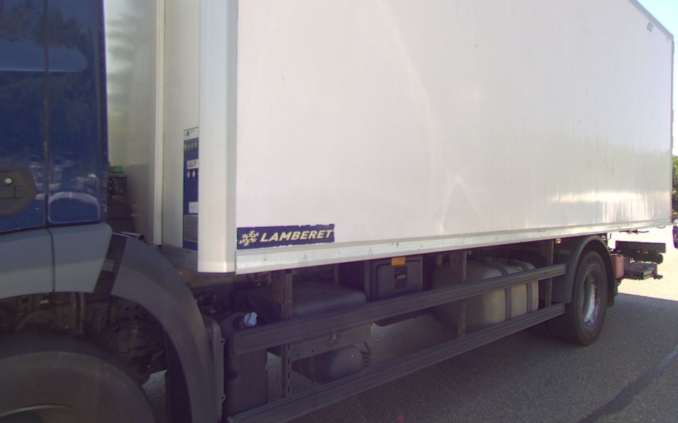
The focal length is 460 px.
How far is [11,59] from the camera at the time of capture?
155 centimetres

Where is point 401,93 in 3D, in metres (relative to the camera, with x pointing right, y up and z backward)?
(0.38, 0.68, -2.77)

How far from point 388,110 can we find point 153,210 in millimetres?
1470

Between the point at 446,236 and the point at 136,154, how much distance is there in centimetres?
195

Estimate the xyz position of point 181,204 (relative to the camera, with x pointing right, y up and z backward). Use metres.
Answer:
(-0.83, 0.04, -2.39)

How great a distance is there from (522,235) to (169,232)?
2767 mm

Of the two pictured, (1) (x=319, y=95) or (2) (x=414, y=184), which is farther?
(2) (x=414, y=184)

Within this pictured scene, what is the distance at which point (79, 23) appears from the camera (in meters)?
1.68

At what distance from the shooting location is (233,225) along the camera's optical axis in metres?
2.03

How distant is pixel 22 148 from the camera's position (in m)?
1.57

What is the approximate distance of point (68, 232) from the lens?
166 cm

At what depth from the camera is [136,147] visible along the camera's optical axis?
1.90 m

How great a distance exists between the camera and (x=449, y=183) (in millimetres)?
3129

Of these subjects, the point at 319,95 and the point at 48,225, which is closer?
the point at 48,225

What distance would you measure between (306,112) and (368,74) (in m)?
0.48

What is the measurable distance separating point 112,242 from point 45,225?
0.83 metres

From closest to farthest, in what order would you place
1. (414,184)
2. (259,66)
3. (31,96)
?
(31,96), (259,66), (414,184)

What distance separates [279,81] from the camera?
218cm

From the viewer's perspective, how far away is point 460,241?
3.10m

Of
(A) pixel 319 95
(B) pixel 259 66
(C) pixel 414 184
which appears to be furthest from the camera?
(C) pixel 414 184

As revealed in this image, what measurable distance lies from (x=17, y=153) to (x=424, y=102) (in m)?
2.21

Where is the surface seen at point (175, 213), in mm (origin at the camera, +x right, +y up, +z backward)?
(-867, -13, -2416)

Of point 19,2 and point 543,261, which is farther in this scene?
point 543,261
